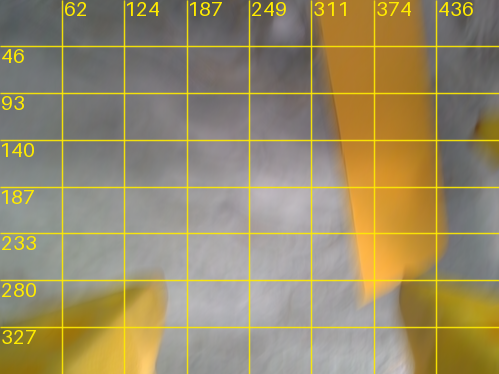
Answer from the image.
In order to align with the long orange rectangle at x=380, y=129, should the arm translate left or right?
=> right
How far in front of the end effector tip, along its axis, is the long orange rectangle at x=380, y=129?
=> approx. 150 millimeters
